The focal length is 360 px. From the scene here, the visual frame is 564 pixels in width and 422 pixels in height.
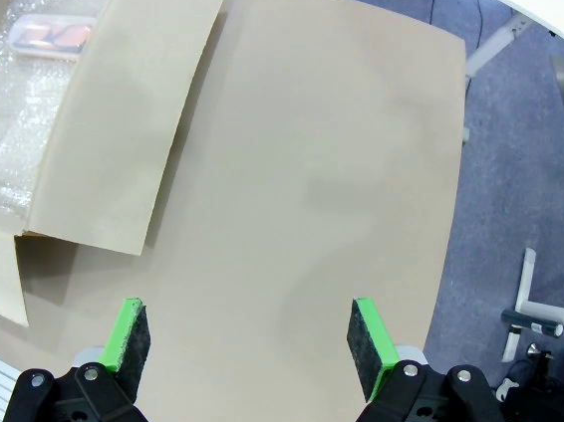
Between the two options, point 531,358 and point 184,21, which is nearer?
point 184,21

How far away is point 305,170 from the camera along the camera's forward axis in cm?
40.4

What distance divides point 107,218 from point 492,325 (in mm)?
1506

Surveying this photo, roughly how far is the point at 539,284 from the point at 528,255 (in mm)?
167

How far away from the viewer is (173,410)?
1.223 feet

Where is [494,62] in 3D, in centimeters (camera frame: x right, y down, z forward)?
(101.3, -70.9, 140.4)

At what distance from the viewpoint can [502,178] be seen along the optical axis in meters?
1.34

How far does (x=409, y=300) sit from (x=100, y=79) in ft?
1.37

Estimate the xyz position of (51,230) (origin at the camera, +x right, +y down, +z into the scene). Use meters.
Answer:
(-0.225, 0.018, 0.302)

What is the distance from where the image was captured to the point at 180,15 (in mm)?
365

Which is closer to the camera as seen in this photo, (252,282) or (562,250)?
(252,282)

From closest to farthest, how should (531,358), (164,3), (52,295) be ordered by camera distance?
(164,3), (52,295), (531,358)

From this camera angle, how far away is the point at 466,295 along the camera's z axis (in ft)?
4.25

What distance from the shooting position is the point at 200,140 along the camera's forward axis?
0.40 metres

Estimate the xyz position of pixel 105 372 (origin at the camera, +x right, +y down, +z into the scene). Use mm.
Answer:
(-49, 45, 84)

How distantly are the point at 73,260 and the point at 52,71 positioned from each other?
0.836ft

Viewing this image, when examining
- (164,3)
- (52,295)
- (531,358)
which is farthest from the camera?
(531,358)

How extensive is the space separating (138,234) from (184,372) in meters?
0.17

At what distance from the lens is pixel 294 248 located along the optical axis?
0.40 meters

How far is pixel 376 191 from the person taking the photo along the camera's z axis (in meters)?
0.41

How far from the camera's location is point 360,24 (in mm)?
429

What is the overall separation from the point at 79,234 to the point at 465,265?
1373 millimetres
